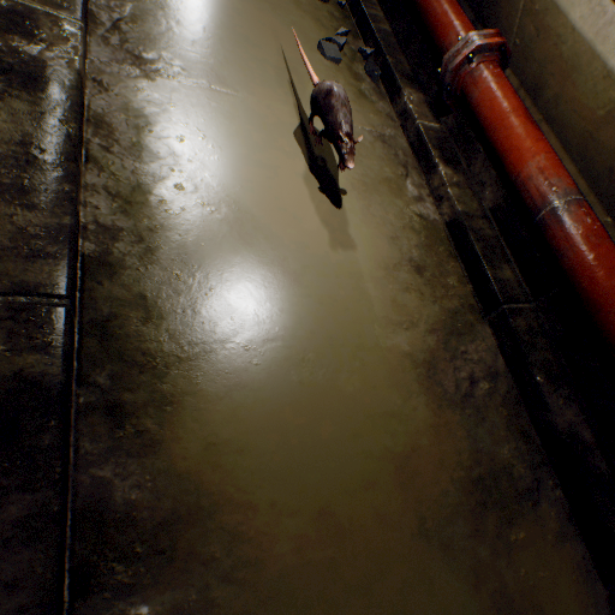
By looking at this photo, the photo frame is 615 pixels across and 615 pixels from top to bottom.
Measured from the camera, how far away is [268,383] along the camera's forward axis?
4.08 feet

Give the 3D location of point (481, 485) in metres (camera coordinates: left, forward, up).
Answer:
(-0.63, 1.32, -0.65)

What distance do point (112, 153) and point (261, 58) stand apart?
1.17 m

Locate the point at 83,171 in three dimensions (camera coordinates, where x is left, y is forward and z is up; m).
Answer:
(0.77, 1.41, 0.47)

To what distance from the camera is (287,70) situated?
7.40ft

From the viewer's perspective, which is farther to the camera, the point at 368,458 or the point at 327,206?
the point at 327,206

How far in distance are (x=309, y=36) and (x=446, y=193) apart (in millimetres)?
1429

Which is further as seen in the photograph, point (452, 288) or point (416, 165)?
point (416, 165)

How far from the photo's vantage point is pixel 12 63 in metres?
1.37

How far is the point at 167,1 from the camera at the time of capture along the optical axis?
2147 mm

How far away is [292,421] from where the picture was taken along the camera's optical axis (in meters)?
1.21

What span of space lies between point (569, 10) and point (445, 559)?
212 cm

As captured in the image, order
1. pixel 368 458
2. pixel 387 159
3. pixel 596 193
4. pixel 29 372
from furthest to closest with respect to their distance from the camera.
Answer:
1. pixel 387 159
2. pixel 596 193
3. pixel 368 458
4. pixel 29 372

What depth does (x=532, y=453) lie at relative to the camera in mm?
1486

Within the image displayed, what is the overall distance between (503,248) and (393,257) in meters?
0.62

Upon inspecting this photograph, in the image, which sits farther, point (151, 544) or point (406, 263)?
point (406, 263)

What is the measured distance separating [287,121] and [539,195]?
4.10ft

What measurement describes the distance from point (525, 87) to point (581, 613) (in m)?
2.30

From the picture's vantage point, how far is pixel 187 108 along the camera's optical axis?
1781 millimetres

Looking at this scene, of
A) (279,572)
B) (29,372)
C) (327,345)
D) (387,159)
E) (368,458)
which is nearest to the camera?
(29,372)

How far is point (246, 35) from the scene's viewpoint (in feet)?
7.47

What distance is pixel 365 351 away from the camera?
1.45 m

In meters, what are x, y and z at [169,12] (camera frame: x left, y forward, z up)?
(0.70, 2.11, 1.50)
